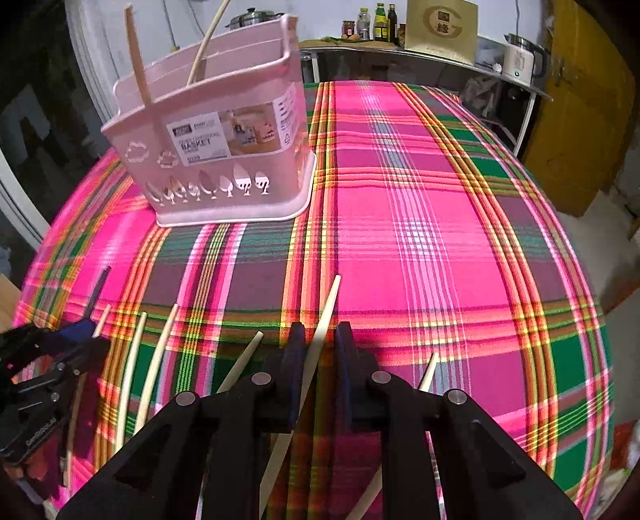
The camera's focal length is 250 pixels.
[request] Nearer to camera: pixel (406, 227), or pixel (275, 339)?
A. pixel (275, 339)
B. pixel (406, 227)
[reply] A.
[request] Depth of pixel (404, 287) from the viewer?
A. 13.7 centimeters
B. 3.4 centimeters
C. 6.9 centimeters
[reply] A.
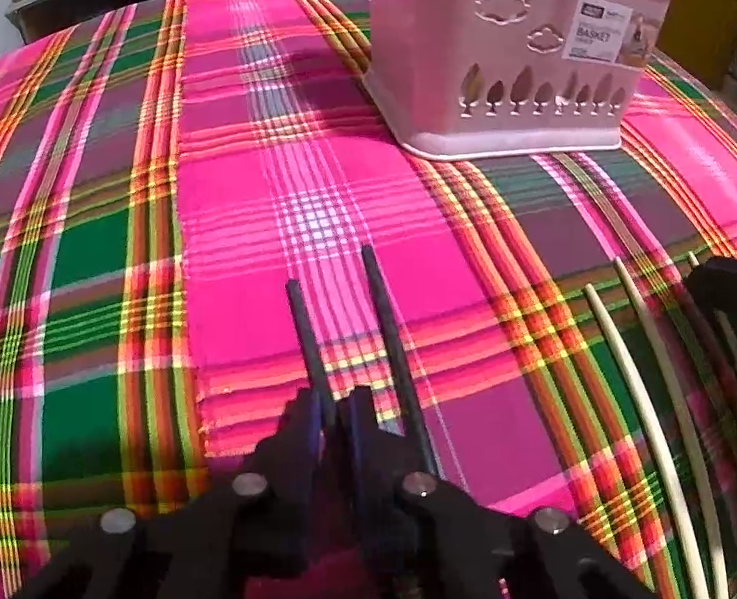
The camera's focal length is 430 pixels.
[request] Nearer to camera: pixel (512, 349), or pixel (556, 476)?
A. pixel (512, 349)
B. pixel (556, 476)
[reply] B.
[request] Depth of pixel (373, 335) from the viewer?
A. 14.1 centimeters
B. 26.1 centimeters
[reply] A.
